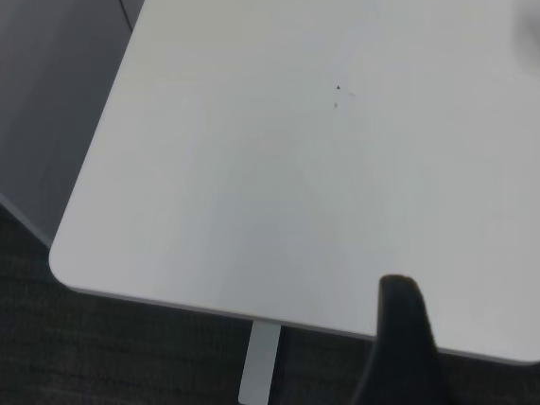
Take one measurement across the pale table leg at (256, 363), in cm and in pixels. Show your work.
True size: about 5.8 cm
Edge pixels: (245, 361), (273, 366)
Size in the image = sqrt((273 - 245)^2 + (366 - 361)^2) = 28 px
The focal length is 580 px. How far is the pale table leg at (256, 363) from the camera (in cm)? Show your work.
Depth = focal length * true size / size in the image = 580 * 5.8 / 28 = 120.1 cm
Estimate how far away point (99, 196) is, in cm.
51.6
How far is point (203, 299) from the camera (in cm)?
47.5
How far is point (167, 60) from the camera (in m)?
0.58
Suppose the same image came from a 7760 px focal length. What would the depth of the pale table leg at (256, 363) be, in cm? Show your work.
Depth = focal length * true size / size in the image = 7760 * 5.8 / 28 = 1607.4 cm
